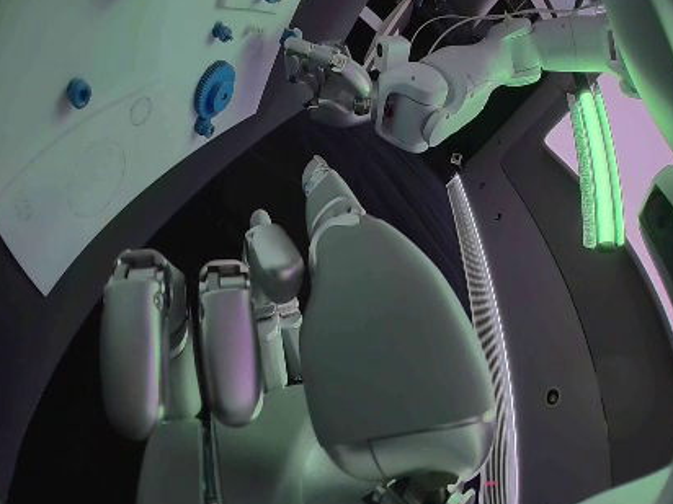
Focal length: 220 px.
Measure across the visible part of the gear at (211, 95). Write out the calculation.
True size ≈ 8.1 cm
Edges: (194, 130), (228, 63)
Apparent size = √((228 - 194)² + (130 - 63)²) = 75 px
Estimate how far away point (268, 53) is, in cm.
28.9
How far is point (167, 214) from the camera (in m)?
0.31
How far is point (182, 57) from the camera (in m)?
0.15
